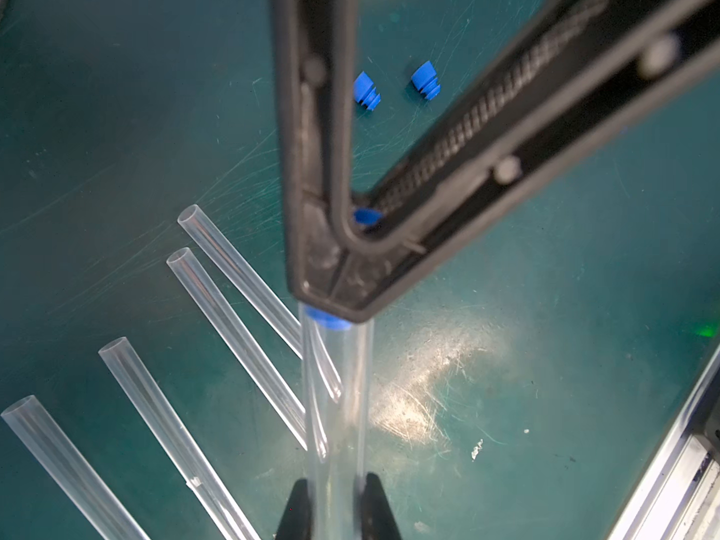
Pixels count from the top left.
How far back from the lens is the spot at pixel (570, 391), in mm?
267 mm
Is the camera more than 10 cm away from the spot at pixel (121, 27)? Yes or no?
yes
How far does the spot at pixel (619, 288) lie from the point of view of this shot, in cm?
29 cm
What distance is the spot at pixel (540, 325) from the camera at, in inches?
10 in
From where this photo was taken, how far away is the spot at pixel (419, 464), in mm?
228 mm
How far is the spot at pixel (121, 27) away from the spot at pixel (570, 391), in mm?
387 mm
